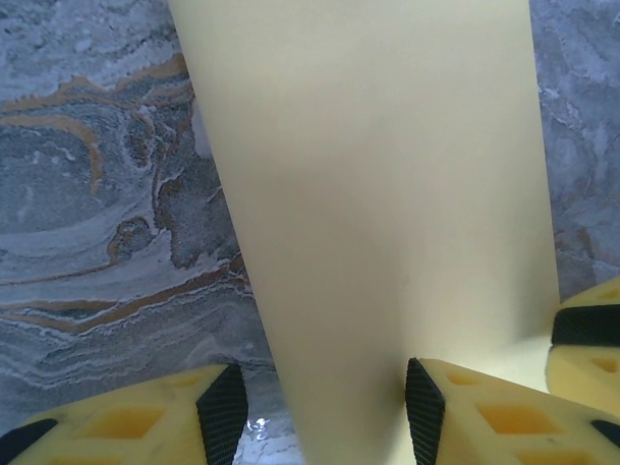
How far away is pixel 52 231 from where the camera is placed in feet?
0.25

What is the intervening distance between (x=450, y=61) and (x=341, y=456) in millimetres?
102

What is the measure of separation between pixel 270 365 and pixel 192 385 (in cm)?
2.3

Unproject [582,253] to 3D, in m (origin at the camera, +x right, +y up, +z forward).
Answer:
(0.084, -0.007, 0.121)

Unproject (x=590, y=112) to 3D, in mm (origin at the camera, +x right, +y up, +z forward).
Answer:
(80, 34, 112)

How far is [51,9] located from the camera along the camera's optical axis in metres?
0.07

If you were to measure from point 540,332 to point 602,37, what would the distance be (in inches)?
3.38

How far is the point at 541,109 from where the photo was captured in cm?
10.6

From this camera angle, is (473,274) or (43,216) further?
(473,274)

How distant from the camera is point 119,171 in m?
0.08

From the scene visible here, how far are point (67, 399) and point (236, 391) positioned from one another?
0.04 m

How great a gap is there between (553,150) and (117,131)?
0.362ft

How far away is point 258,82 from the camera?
0.266 ft

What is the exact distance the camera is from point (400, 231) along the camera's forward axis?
0.319ft

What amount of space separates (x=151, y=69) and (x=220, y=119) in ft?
0.05

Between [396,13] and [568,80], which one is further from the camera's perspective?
[568,80]

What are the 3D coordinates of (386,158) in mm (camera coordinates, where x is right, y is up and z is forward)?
(18, 17, 93)

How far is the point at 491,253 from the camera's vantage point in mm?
107

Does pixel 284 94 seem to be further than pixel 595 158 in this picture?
No

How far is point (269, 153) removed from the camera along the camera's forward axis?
8.4 cm

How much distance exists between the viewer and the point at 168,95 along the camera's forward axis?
0.256 ft
